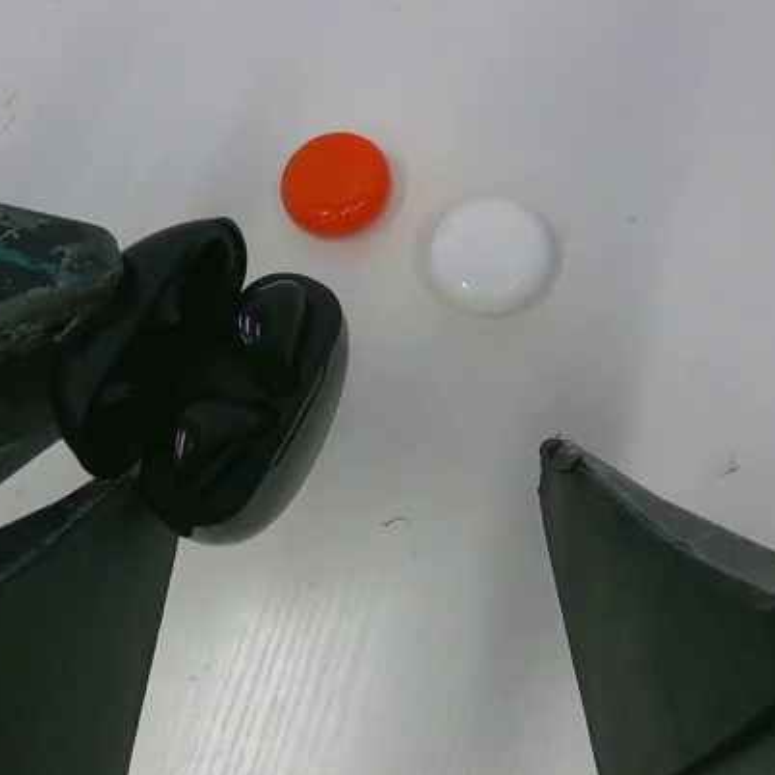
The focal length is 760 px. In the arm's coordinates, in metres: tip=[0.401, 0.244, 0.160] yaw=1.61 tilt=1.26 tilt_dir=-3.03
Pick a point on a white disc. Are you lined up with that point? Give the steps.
White disc: pixel (492, 249)
Where the gripper would land if it went straight down: (360, 453)
Gap right in the image ≈ 0.026 m
Gap up in the image ≈ 0.114 m
Image right, in the arm's axes = (cos(yaw), sin(yaw)) = (cos(1.61), sin(1.61)) = (-0.039, 0.999)
Image up, in the arm's axes = (-sin(yaw), cos(yaw)) = (-0.999, -0.039)
Move = gap right × image right + gap up × image up = 0.026 × (-0.039, 0.999) + 0.114 × (-0.999, -0.039) = (-0.115, 0.022) m
New position = tip + move = (0.401, 0.244) + (-0.115, 0.022) = (0.286, 0.266) m
Length of the move = √((-0.115)² + 0.022²) = 0.117 m
Lined up (within 0.02 m)? 0.117 ≥ 0.02, so no
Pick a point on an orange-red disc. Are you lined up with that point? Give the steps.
Orange-red disc: pixel (338, 178)
Where the gripper would land if it went straight down: (360, 453)
Gap right in the image ≈ -0.037 m
Gap up in the image ≈ 0.155 m
Image right, in the arm's axes = (cos(yaw), sin(yaw)) = (cos(1.61), sin(1.61)) = (-0.039, 0.999)
Image up, in the arm's axes = (-sin(yaw), cos(yaw)) = (-0.999, -0.039)
Move = gap right × image right + gap up × image up = -0.037 × (-0.039, 0.999) + 0.155 × (-0.999, -0.039) = (-0.153, -0.043) m
New position = tip + move = (0.401, 0.244) + (-0.153, -0.043) = (0.248, 0.201) m
Length of the move = √((-0.153)² + (-0.043)²) = 0.159 m
Lined up (within 0.02 m)? 0.159 ≥ 0.02, so no
